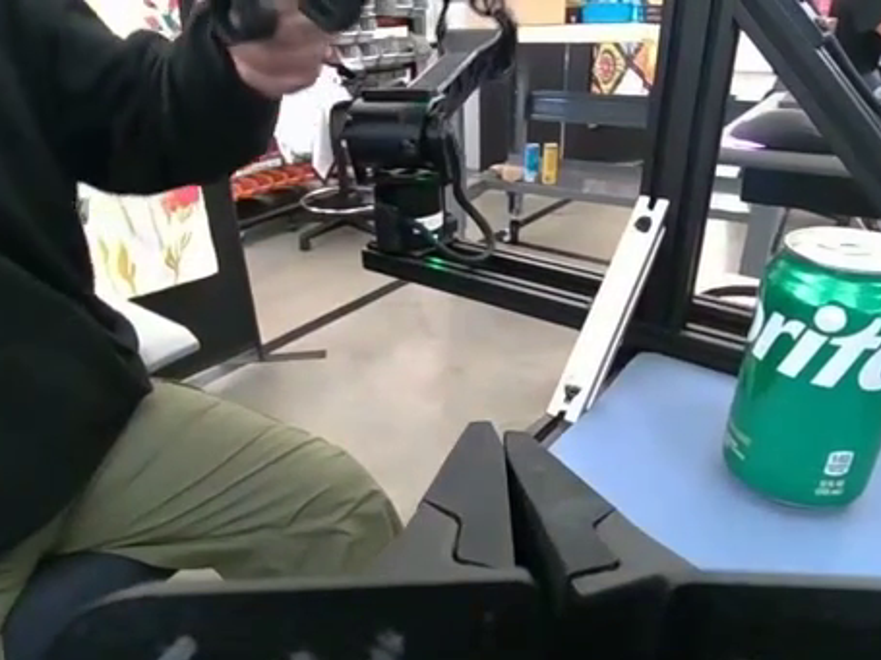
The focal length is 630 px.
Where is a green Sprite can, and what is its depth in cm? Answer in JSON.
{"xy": [845, 310], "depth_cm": 24.9}
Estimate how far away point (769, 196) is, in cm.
71.3
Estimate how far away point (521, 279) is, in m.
0.52
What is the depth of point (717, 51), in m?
0.34
